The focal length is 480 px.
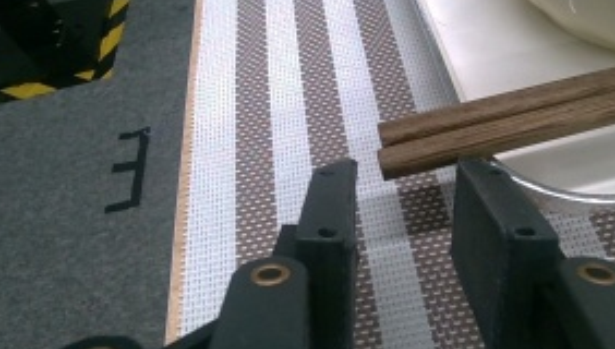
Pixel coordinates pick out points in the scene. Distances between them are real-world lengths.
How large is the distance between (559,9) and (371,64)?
5.9 cm

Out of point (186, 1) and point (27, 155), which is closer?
point (27, 155)

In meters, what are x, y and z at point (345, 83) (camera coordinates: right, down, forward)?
(0.013, -0.030, 0.155)

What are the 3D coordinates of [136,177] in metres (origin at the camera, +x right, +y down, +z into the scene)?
(-0.338, 0.006, 0.986)

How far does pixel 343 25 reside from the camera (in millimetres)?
172

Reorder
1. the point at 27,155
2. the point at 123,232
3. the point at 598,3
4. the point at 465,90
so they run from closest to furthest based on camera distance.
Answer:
the point at 598,3
the point at 465,90
the point at 123,232
the point at 27,155

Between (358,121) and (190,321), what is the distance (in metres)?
0.07

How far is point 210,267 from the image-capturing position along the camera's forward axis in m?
0.13

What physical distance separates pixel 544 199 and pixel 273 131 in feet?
0.28

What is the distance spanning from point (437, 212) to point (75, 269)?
0.91 meters

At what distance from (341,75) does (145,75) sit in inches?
43.25

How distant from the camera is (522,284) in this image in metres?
0.07

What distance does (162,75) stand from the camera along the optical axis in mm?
1151

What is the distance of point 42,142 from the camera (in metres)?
1.11

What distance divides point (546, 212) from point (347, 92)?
0.232 feet

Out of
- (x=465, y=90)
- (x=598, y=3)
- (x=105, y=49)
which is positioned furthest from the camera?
(x=105, y=49)

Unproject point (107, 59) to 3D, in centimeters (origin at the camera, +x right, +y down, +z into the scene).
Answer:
(-49.0, -28.5, 122.9)

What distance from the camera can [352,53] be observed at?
0.16 metres

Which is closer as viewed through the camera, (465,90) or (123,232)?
(465,90)

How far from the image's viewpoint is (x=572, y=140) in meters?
0.12

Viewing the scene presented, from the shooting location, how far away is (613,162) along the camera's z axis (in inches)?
4.56

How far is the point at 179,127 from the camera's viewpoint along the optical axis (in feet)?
3.42
